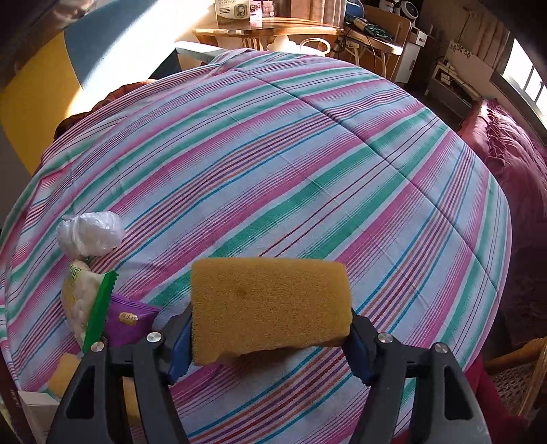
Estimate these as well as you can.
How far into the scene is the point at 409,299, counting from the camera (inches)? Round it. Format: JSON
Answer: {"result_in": 5}
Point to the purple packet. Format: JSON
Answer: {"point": [127, 318]}
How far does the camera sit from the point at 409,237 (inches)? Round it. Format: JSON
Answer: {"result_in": 6}
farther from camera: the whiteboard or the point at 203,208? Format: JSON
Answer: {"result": null}
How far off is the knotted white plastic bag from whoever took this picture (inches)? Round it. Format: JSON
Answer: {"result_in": 5}
